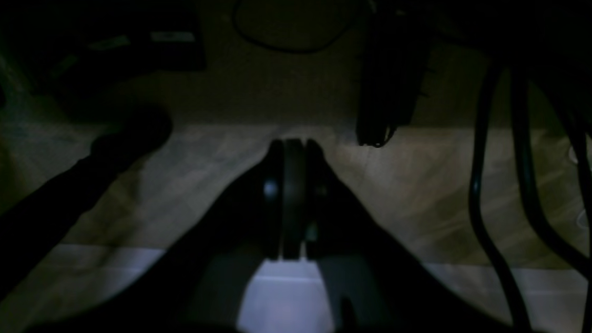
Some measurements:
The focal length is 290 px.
Of the point at (236, 102) and the point at (100, 259), the shallower in depth is the point at (236, 102).
Measured from the camera, the point at (546, 259) is 894 mm away.
Comparing the point at (548, 126) and the point at (77, 254), the smaller distance from the camera belongs to the point at (548, 126).
From the point at (548, 126) to the point at (77, 254) it is 1397 mm.
The depth at the point at (225, 84) is 628 mm.
The photo places the point at (567, 217) at a depth of 776 mm.
